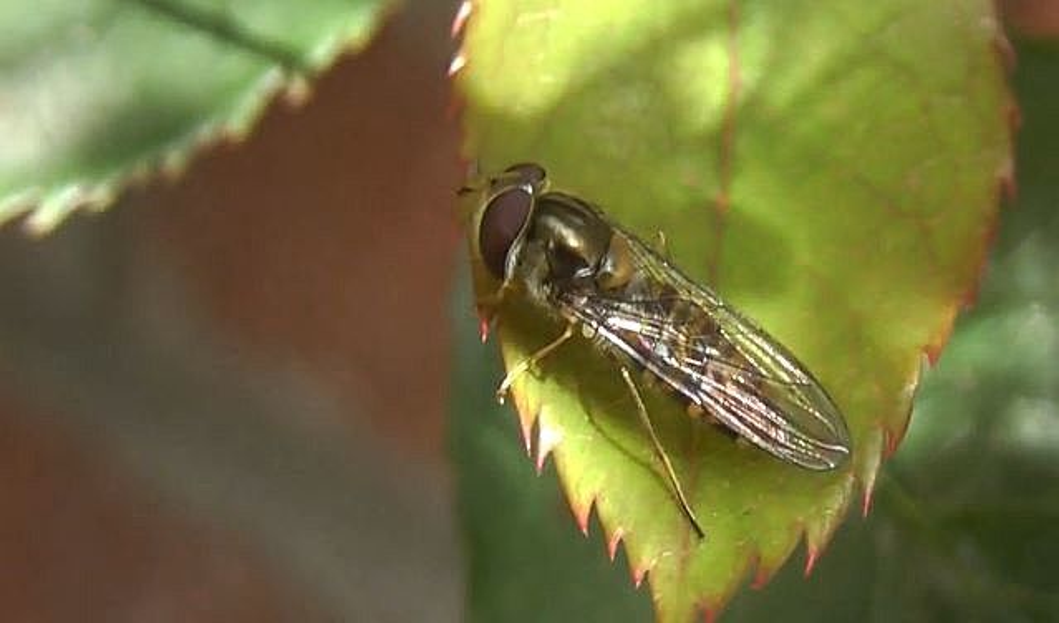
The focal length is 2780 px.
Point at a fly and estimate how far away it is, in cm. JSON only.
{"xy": [648, 322], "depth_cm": 6.8}
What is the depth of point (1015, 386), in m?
0.068
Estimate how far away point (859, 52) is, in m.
0.061
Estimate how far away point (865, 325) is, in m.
0.059
